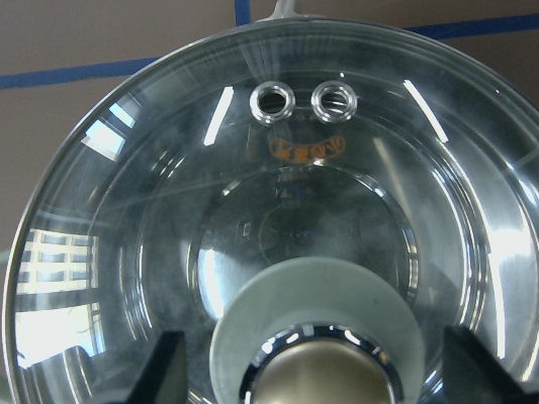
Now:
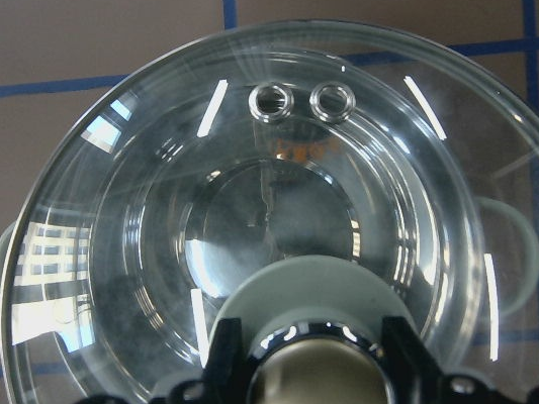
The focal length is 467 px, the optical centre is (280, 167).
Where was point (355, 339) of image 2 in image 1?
moved
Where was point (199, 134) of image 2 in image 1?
[209, 142]
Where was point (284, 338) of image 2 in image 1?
moved
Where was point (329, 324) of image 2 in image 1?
moved
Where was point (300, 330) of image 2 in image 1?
moved
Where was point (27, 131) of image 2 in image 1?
out of view
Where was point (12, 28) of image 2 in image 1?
out of view
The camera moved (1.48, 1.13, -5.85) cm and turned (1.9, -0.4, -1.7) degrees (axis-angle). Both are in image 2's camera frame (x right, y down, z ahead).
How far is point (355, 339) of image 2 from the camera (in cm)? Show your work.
Same point in image 1: it moved, so can't triangulate
Depth by eye ≈ 13.5 cm
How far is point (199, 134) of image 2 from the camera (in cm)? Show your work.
Same point in image 1: (209, 142)
Lens distortion: small
Without the rotation = (209, 142) rotated by (-1.9, 0.4, 1.7) degrees = (213, 155)
Disparity in y = 155 - 134 = 21 px
Pixels from centre = 155 - 167 = -12 px
Depth = (focal length * move down - pixels from centre * move ahead) / disparity = (467 * 1.13 - (-12) * (-5.85)) / 21 = (527.71 - 70.2) / 21 = 457.51 / 21 = 21.8 cm
